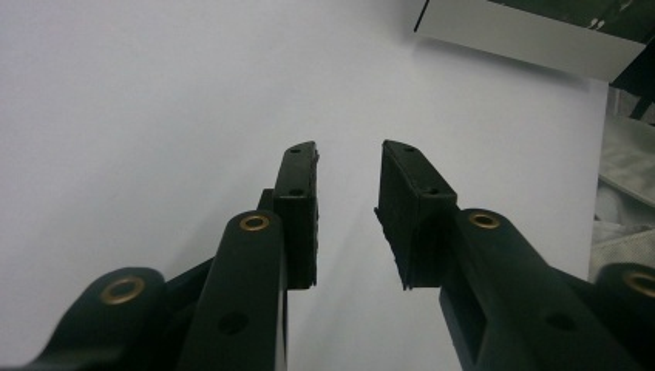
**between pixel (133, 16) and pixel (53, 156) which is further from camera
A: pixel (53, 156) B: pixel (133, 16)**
B

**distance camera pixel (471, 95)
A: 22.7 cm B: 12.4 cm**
A

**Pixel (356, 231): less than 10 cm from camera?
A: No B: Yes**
A

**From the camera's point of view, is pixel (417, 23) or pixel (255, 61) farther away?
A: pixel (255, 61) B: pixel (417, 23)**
B

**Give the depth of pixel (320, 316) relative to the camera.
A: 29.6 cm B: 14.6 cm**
B

